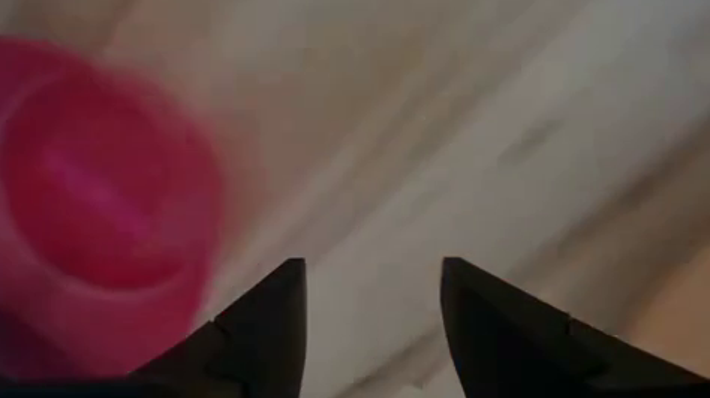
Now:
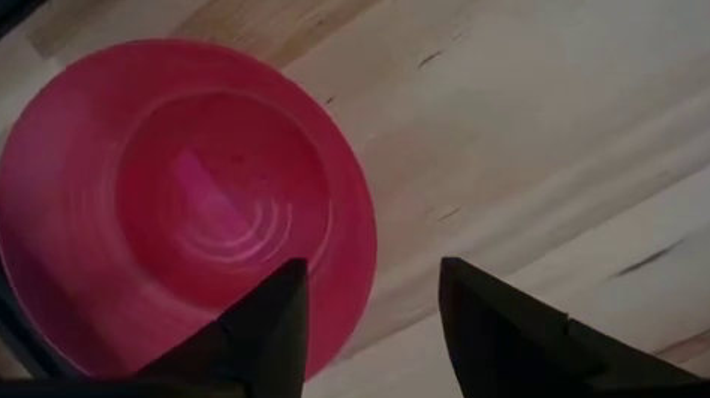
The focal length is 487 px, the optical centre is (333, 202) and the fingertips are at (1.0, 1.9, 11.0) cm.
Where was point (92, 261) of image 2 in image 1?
[0, 264]
